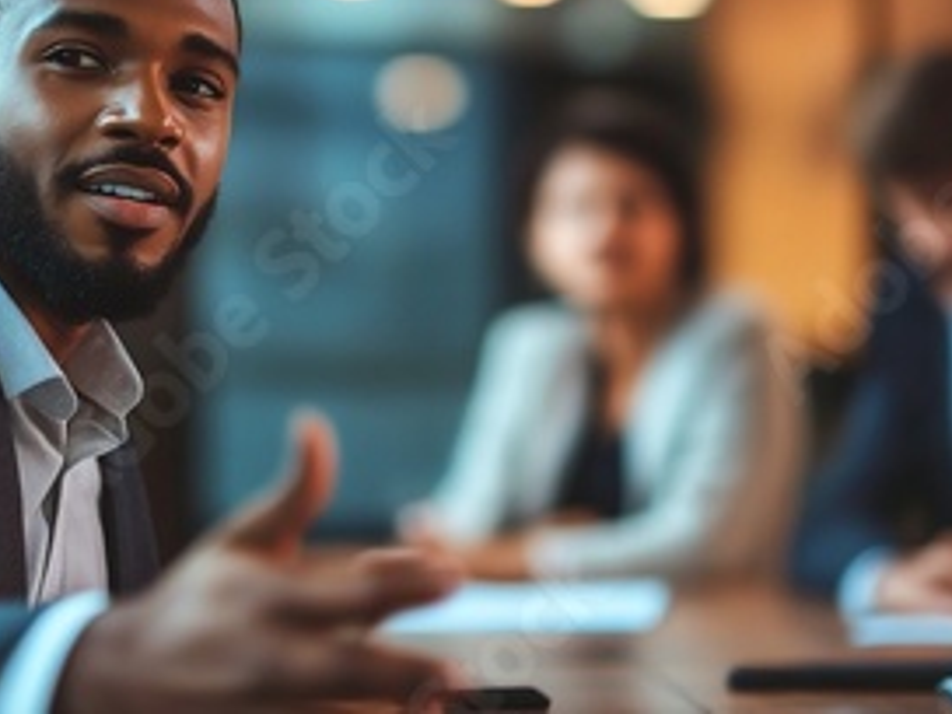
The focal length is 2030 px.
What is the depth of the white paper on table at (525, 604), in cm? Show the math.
Endpoints: (392, 615), (669, 606)
True size ≈ 31.9 cm
Size in pixels = √((669 - 392)² + (615 - 606)²) = 277 px
Depth = focal length × true size / size in pixels = 2030 × 31.9 / 277 = 233.8 cm
